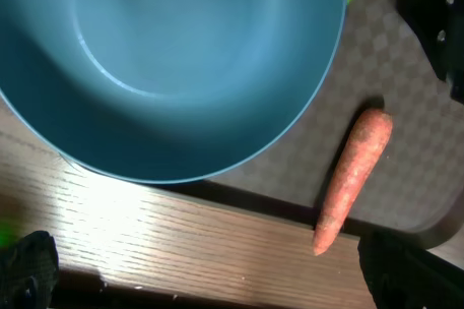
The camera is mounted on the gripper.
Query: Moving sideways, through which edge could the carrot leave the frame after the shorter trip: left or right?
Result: Right
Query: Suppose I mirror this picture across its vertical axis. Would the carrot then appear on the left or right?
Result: Left
